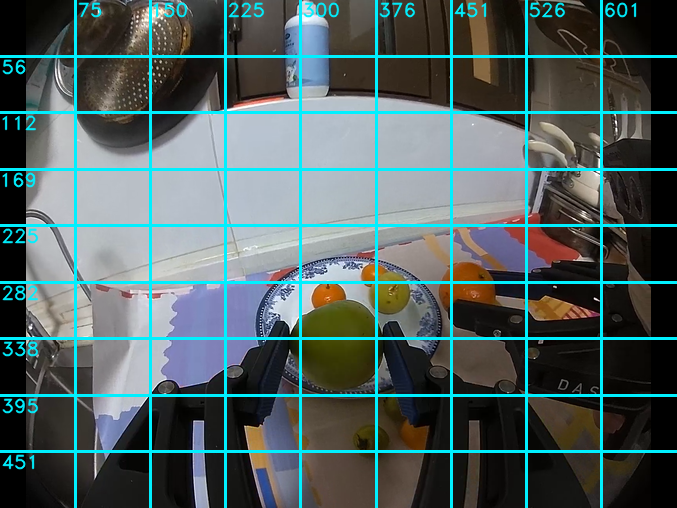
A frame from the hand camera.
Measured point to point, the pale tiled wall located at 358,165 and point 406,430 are 32.7 centimeters apart.
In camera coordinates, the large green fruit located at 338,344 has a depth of 10.0 centimeters.
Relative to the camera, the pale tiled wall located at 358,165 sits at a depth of 32.5 centimeters.
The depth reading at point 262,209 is 32.0 centimeters.
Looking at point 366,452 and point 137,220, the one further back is point 137,220.
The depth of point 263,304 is 29.2 centimeters.
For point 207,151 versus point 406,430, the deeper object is point 207,151.
